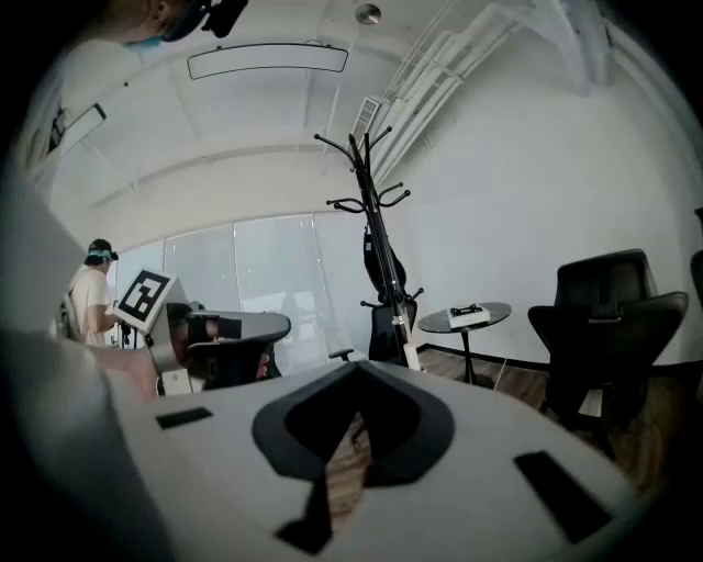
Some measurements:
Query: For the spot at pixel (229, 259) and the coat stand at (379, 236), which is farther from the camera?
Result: the spot at pixel (229, 259)
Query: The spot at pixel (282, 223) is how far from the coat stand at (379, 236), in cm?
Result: 197.6 cm
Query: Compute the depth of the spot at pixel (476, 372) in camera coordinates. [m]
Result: 1.357 m
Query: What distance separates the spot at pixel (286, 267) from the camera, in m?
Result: 2.014 m
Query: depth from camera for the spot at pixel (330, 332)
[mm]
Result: 2056 mm
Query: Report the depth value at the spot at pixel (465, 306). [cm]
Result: 111.4 cm
